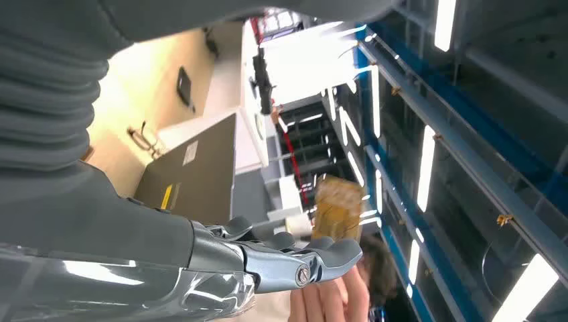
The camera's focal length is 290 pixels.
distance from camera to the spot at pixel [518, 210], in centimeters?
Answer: Somewhere near 218 cm.
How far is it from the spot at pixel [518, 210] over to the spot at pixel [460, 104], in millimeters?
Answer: 1183 mm or so.
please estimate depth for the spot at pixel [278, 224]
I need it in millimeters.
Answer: Roughly 3242 mm from the viewpoint.
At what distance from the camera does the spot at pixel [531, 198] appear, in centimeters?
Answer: 229 cm, roughly.
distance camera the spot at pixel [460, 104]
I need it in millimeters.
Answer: Roughly 2875 mm.
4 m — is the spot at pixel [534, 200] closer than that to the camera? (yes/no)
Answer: yes
